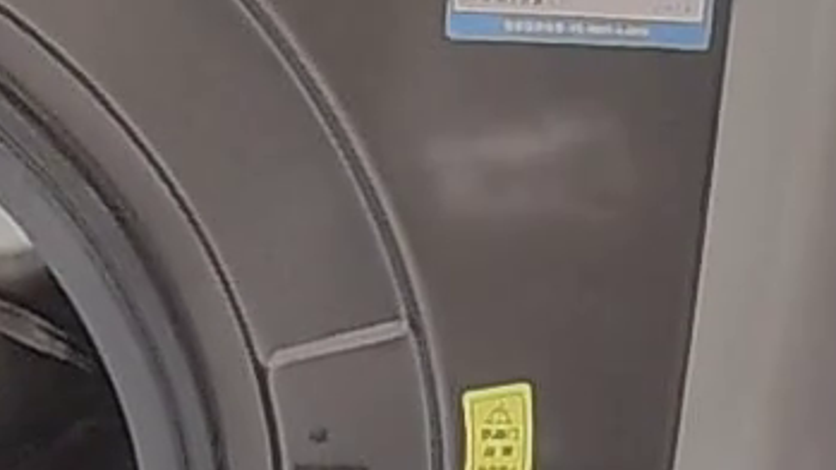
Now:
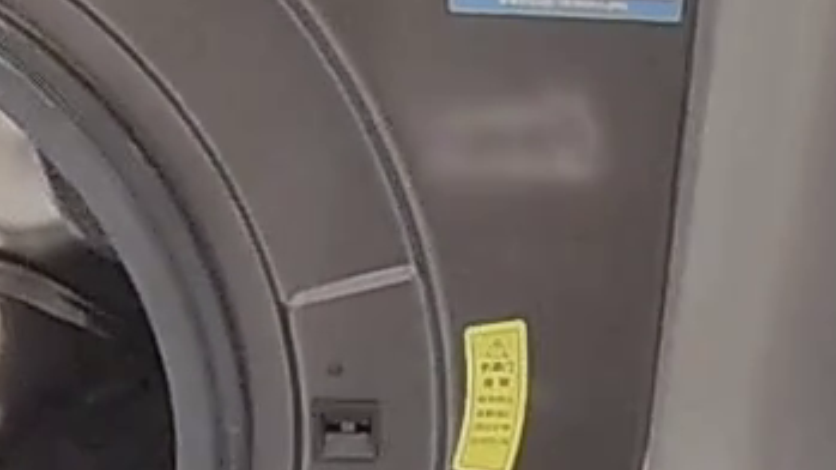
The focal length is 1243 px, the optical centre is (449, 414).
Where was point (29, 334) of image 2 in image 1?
[9, 365]
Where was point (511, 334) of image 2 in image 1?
[514, 398]
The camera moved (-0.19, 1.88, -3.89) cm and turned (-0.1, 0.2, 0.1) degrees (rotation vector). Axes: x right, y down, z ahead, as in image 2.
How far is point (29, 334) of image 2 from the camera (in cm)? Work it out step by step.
In image 1: (9, 365)
Lens distortion: too large to triangulate
Depth ≈ 69.7 cm
